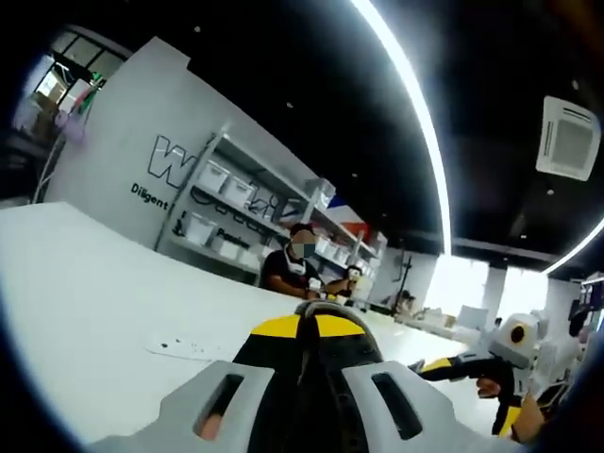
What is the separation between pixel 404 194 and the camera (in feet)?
11.159

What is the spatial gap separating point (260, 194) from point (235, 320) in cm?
256.4

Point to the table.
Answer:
(104, 302)

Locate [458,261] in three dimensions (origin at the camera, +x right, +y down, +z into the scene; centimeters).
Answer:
(470.5, 111.1, 478.8)

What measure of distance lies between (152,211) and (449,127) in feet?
12.287

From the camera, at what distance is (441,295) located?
4.695m

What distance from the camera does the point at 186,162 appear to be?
203.5 centimetres

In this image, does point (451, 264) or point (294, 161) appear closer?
point (294, 161)

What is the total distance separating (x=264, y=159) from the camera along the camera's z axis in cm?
283.7

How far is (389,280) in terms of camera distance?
5.301 metres

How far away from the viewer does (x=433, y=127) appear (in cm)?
152.1

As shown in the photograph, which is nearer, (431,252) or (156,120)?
(156,120)

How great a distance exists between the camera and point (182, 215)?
6.903 ft

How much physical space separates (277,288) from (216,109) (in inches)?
93.04

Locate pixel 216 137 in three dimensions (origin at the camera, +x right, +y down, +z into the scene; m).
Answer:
(-0.866, -0.861, 1.676)

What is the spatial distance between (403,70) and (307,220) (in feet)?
6.888

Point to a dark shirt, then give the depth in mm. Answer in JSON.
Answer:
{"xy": [277, 267], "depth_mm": 1610}

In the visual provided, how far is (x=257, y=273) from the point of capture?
7.059ft

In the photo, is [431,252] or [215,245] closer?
[215,245]
